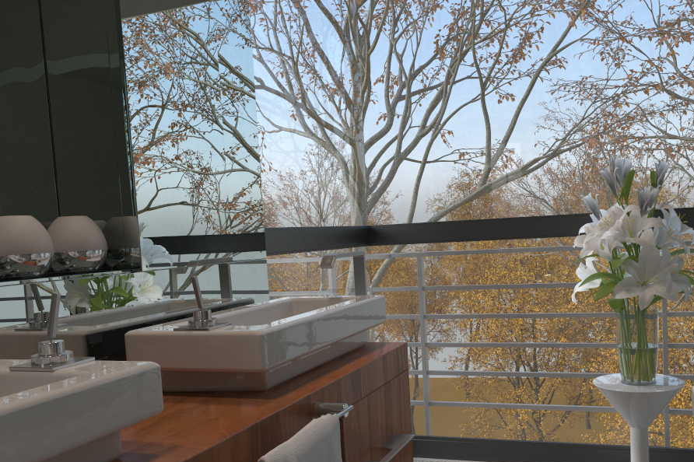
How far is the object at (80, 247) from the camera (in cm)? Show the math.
Edge pixels: (52, 242), (106, 242)
True size ≈ 12.6 cm
Apparent size = 106 - 52 = 54 px
Focal length ≈ 690 px
Distance from the camera = focal length * true size / apparent size = 690 * 12.6 / 54 = 161.0 cm
